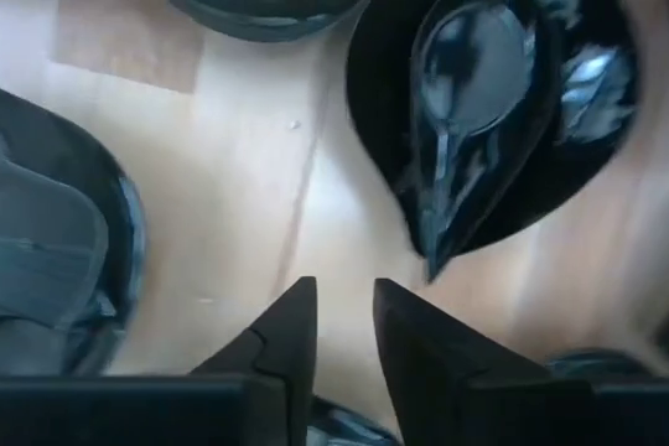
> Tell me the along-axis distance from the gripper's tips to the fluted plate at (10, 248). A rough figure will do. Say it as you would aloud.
two centimetres
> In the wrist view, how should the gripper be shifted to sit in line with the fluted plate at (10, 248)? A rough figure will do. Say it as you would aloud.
ten centimetres left; zero centimetres up
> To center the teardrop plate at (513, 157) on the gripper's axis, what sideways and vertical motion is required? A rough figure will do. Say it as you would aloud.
five centimetres right; three centimetres up
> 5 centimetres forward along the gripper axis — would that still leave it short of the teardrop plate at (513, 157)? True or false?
false
